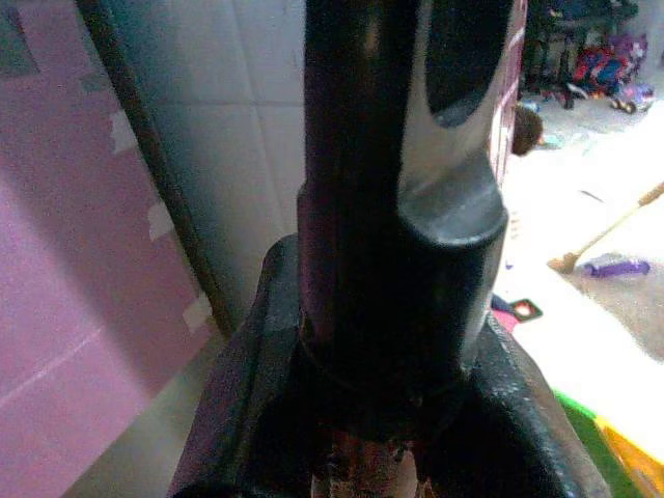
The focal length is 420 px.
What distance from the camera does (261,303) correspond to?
6.8 cm

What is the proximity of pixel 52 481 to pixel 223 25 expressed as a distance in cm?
46.1

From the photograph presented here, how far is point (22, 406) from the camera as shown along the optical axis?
362 millimetres

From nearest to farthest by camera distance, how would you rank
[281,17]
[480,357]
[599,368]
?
1. [480,357]
2. [281,17]
3. [599,368]

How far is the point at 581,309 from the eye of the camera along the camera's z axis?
108.4cm

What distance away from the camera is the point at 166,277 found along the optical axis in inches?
19.11

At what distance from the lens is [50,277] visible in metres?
0.369

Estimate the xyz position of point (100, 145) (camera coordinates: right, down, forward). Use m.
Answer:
(-0.223, -0.096, 0.397)

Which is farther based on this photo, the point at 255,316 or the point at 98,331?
the point at 98,331

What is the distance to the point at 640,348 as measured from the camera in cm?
96.8

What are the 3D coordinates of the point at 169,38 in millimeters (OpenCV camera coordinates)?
(-177, -222, 447)

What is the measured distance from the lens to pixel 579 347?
99.4cm

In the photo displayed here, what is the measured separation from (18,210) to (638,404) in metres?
1.083

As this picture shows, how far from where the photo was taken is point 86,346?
0.406m

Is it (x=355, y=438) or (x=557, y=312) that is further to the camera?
(x=557, y=312)

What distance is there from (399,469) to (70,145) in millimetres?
410

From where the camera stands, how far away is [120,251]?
42.8cm

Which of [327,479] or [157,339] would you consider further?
[157,339]

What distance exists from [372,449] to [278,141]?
425mm

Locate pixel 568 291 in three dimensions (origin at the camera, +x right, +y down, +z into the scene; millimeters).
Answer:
(631, 119, 1145)

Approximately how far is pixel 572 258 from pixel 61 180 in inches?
48.00

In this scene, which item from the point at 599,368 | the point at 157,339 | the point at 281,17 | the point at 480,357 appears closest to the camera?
the point at 480,357

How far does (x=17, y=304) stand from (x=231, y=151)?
0.264 metres
